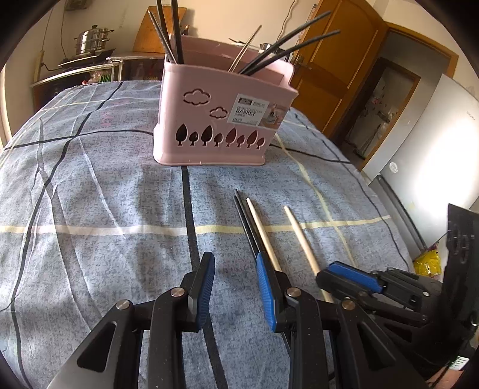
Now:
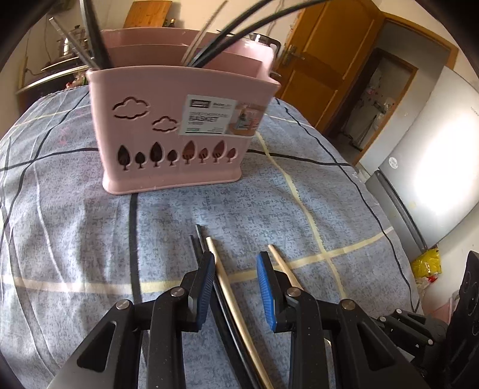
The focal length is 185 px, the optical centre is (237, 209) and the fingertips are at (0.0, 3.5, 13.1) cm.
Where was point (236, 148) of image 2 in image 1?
[264, 137]
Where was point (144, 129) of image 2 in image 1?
[203, 114]
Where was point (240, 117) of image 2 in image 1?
[270, 114]
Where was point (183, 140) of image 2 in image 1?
[229, 127]
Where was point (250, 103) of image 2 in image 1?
[277, 104]
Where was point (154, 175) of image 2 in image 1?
[201, 152]
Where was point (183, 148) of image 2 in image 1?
[227, 133]
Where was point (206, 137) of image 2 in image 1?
[245, 126]
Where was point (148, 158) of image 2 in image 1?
[200, 138]
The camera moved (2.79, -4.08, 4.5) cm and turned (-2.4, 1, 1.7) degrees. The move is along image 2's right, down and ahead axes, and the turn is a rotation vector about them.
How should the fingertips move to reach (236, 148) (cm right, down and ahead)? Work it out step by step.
In image 1: (264, 137)
Lens distortion: too large to triangulate
Depth by eye ≈ 16.6 cm
Right of the camera ≈ -0.1 cm
Down from the camera ≈ -5.7 cm
Offset = (right, down, depth) − fingertips = (-0.1, -5.7, 16.6) − (0.0, 3.5, 13.1) = (-0.1, -9.2, 3.5) cm
Would closing now pinch that exact spot? no
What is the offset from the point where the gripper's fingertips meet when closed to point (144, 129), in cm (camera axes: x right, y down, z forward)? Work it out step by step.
In image 1: (203, 114)
Lens distortion: too large to triangulate
Depth by eye ≈ 11.2 cm
Right of the camera ≈ -6.7 cm
Down from the camera ≈ -5.8 cm
Offset = (right, down, depth) − fingertips = (-6.7, -5.8, 11.2) − (0.0, 3.5, 13.1) = (-6.7, -9.3, -1.9) cm
Would closing now pinch that exact spot? no
